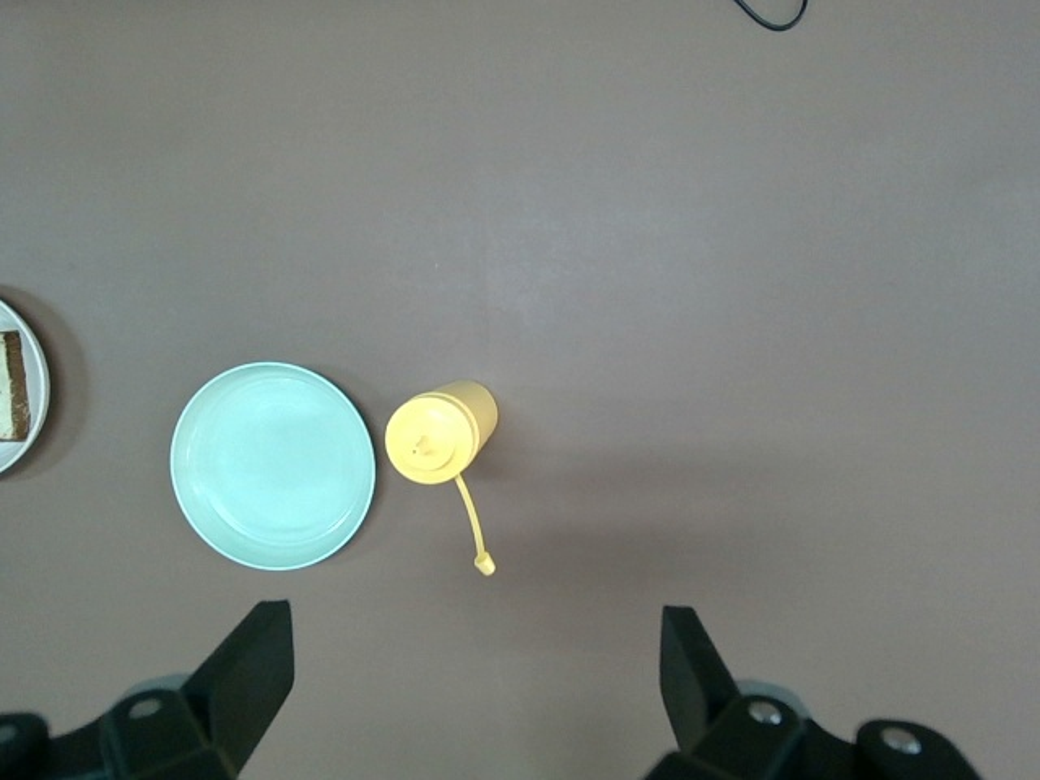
the mint-green plate width, estimated - 19.6 cm
greater camera distance (the yellow squeeze bottle, the mint-green plate) - The mint-green plate
distance the mint-green plate at (272, 459) to the bread slice at (12, 369) - 27.0 cm
